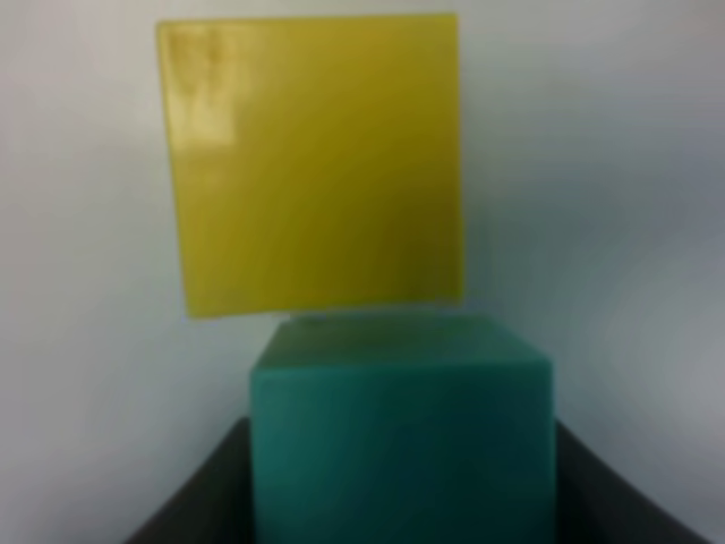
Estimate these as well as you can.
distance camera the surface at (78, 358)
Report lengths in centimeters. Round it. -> 13 cm
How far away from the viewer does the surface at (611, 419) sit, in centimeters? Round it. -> 14 cm
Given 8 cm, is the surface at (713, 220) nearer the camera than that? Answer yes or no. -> no
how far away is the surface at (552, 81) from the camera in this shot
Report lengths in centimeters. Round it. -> 13 cm
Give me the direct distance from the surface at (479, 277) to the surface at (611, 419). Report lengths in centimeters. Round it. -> 4 cm
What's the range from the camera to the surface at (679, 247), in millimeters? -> 139 mm
